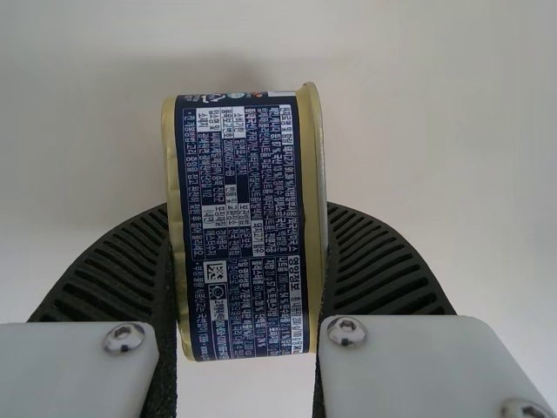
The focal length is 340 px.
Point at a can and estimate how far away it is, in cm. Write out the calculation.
Location: (244, 158)
Opposite edges: (239, 93), (258, 356)
Apparent size = √((258 - 239)² + (356 - 93)²) = 264 px
Physical size ≈ 7.8 cm
Distance from the camera = focal length × physical size / apparent size = 340 × 7.8 / 264 = 10.0 cm
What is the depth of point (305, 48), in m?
0.173
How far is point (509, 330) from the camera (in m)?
0.203
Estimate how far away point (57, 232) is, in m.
0.154
